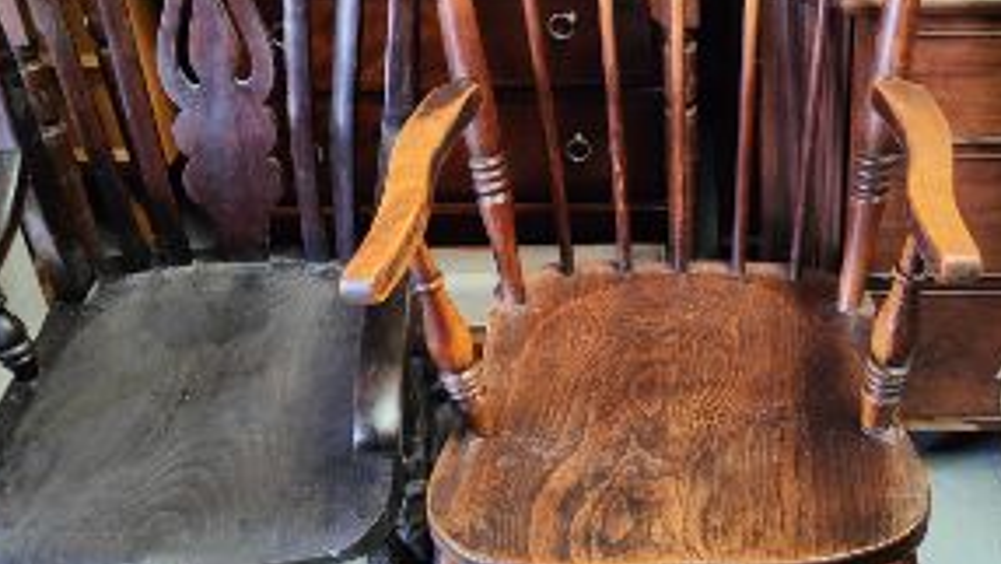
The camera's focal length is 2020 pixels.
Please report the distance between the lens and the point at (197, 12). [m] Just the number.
2.054
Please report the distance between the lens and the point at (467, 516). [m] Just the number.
1.760
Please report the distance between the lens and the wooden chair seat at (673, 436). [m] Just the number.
1.825
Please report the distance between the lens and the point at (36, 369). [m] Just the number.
2.056
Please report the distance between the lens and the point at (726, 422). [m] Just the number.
1.834
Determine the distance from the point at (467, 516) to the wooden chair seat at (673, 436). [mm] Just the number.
208
